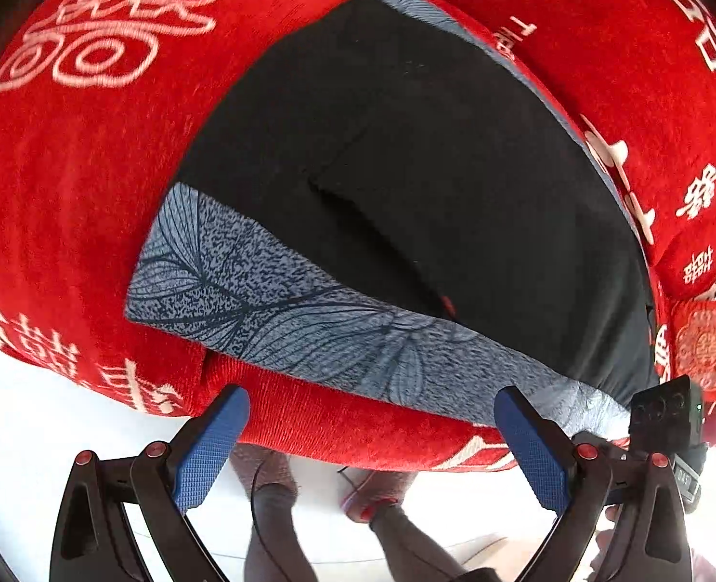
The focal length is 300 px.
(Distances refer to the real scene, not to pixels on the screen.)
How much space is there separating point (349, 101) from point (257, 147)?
56 mm

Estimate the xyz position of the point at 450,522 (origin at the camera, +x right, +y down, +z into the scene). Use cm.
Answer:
(29.0, 74.3, 70.9)

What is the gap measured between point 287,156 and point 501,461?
0.955ft

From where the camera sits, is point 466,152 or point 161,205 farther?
point 466,152

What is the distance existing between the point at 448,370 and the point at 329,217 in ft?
0.29

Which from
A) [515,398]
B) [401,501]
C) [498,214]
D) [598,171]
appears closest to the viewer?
[515,398]

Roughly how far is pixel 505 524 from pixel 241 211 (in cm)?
136.8

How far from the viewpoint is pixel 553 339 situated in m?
0.16

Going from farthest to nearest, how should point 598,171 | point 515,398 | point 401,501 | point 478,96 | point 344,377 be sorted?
1. point 401,501
2. point 598,171
3. point 478,96
4. point 344,377
5. point 515,398

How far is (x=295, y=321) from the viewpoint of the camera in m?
0.12

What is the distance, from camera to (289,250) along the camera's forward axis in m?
0.12

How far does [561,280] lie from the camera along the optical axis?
0.17m

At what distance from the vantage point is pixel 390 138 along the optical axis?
0.14 m

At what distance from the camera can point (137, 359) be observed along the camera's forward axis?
11.9cm

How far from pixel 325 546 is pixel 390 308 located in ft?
2.65

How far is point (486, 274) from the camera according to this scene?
0.473 feet

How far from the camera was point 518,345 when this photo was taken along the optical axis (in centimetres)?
15.0

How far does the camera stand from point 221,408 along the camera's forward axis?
9.3 centimetres

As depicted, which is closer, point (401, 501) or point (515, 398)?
point (515, 398)

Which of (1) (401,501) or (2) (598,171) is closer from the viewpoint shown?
(2) (598,171)

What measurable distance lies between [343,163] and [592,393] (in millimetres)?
285

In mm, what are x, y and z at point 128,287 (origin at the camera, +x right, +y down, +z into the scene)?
(-102, -2, 103)

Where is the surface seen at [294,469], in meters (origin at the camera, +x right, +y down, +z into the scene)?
(-0.146, 0.397, 0.571)
